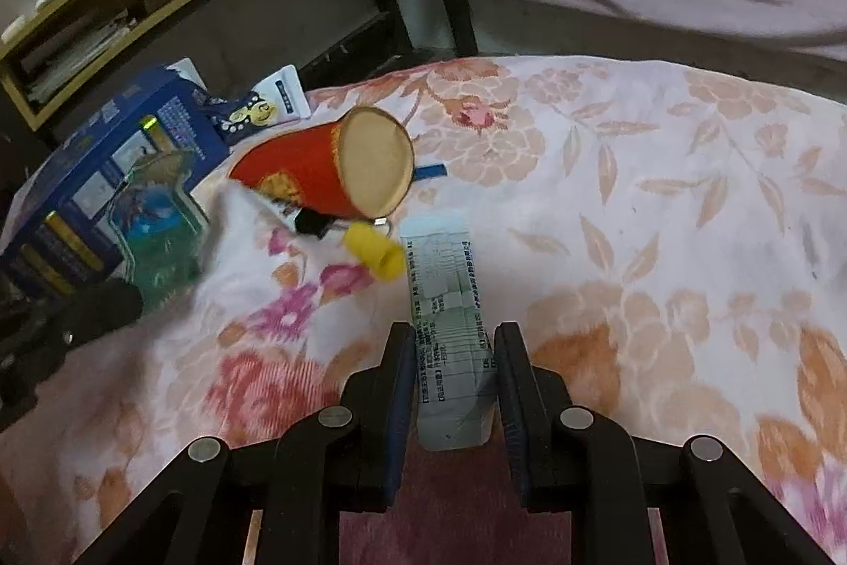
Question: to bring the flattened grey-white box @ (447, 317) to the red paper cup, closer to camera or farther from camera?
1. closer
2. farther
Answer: 2

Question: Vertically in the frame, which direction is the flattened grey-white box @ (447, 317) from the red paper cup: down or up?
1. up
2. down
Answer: 2

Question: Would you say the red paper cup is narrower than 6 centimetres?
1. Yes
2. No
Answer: 1

